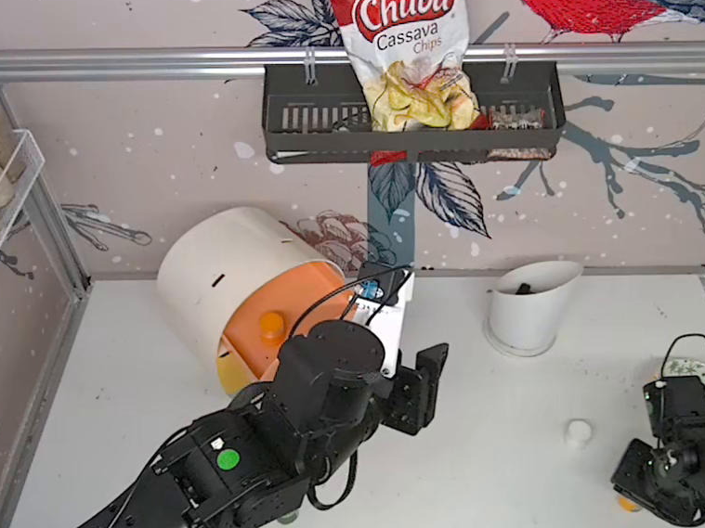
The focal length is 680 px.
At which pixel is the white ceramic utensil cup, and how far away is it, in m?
(525, 303), 1.054 m
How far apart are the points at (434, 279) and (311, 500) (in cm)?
74.3
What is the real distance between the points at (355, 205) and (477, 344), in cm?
32.2
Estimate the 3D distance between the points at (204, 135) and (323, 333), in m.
0.708
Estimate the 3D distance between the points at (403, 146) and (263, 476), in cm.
57.6
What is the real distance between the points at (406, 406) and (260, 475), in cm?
16.7
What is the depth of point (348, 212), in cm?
118.7
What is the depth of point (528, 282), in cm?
110.5
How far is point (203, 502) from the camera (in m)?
0.444
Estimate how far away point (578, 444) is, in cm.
99.3
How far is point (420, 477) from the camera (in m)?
0.973
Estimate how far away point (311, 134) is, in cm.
93.7
